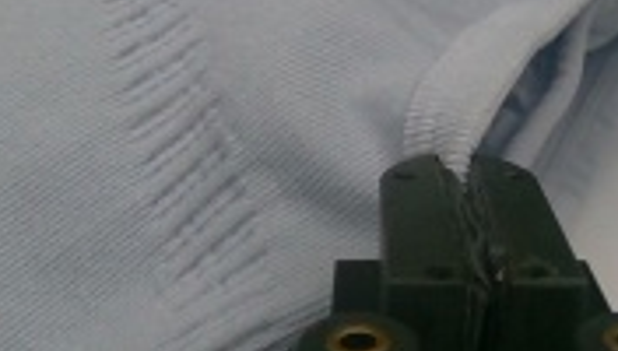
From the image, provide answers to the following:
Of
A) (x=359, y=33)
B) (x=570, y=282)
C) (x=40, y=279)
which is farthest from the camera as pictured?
(x=359, y=33)

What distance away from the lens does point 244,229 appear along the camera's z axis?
5.90 inches

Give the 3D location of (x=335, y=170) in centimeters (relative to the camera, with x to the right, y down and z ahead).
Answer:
(0.5, -0.1, 14.9)

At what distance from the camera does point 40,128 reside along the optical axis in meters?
0.165

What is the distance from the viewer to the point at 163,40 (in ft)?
0.577

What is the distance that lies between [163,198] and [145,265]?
14 millimetres

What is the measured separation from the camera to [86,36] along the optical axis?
17.7 centimetres

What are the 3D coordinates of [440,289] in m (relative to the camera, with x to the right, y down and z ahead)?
(0.013, 0.011, 0.076)

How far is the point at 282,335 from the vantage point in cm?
13.2

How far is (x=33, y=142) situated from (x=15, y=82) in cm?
1.8

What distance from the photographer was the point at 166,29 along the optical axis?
0.582ft

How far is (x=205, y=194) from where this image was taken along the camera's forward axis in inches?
6.08

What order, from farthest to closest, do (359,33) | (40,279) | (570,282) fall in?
(359,33)
(40,279)
(570,282)

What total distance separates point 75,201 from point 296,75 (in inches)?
2.02

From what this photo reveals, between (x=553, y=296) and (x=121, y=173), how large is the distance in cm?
10.3

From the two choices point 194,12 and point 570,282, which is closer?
point 570,282

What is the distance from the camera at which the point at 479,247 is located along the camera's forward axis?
8.4cm

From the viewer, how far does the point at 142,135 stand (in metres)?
0.162

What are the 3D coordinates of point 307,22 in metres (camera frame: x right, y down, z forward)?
(0.000, -0.035, 0.174)

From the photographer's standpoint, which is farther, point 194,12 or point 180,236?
point 194,12

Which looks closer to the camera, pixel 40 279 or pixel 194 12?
pixel 40 279

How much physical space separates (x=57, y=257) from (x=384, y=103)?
7.0 centimetres

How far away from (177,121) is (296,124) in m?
0.026
